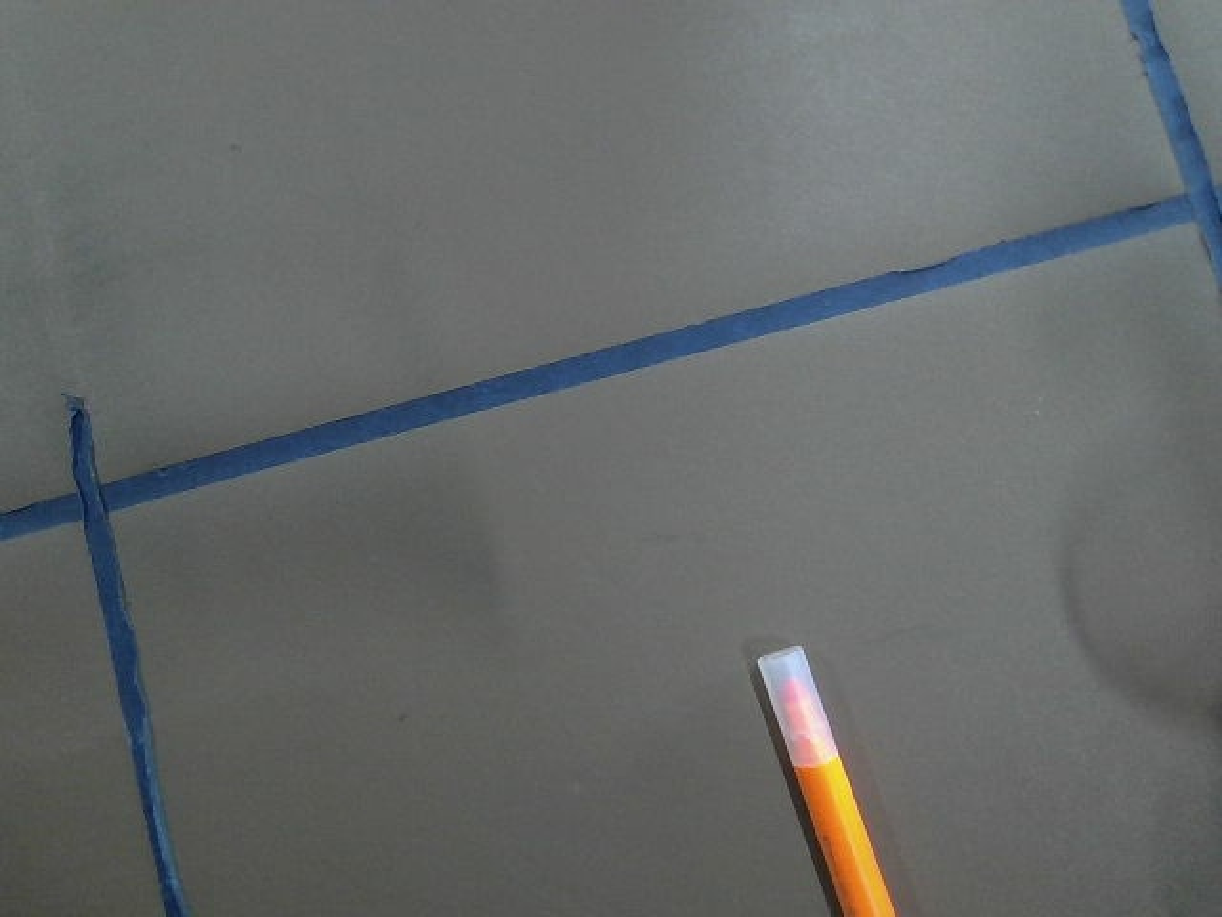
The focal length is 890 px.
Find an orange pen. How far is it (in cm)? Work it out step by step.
Location: (804, 725)
Edges: (802, 795), (847, 779)
Span in pixels = √((847 − 802)² + (795 − 779)²) = 48 px
Physical span ≈ 1.6 cm
Distance = focal length × physical span ÷ span in pixels = 890 × 1.6 ÷ 48 = 29.7 cm
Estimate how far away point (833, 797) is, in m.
0.29
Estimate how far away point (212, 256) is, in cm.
31.9
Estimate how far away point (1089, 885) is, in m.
0.29
